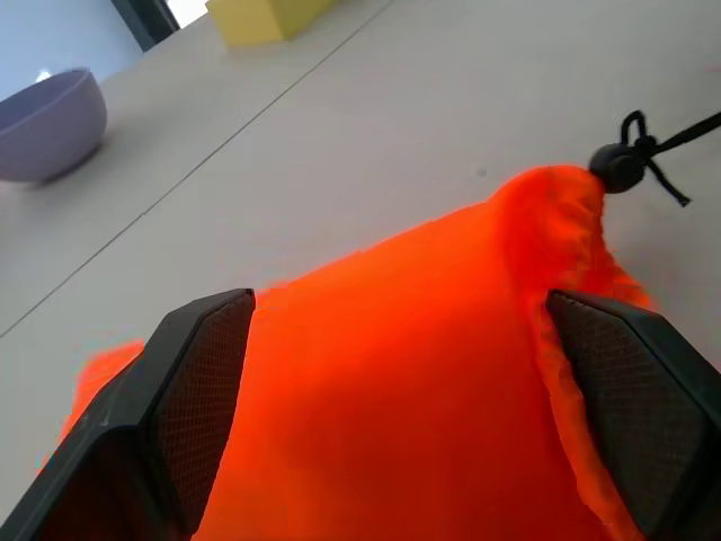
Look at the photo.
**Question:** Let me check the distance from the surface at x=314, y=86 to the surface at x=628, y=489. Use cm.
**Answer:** Roughly 32.2cm.

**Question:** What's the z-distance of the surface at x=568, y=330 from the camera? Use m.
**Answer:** 0.090m, roughly.

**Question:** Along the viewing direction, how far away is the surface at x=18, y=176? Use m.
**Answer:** It's about 0.363m away.

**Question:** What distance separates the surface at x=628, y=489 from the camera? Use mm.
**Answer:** Looks like 72mm.

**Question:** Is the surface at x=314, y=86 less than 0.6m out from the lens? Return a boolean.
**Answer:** true

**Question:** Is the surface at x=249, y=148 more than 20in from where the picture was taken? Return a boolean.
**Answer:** false

